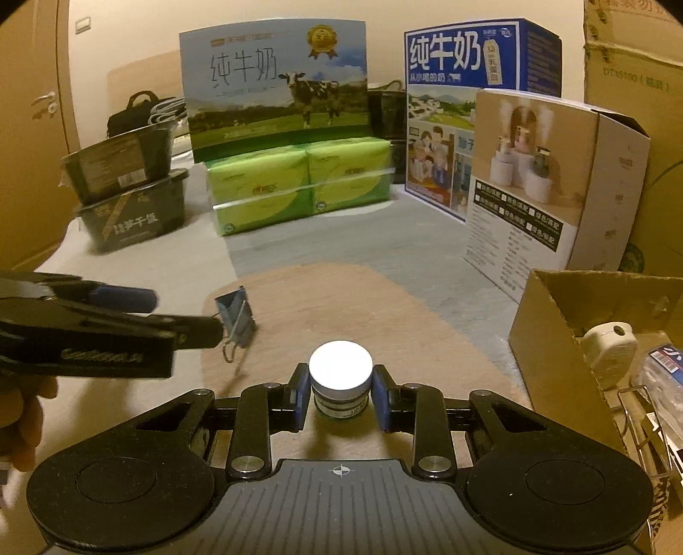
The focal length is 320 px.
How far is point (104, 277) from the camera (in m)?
0.336
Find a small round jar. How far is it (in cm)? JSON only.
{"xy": [340, 366], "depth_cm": 13.0}
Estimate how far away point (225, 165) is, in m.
0.351
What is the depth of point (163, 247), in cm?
38.9
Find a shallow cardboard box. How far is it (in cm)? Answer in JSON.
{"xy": [551, 299], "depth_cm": 15.5}
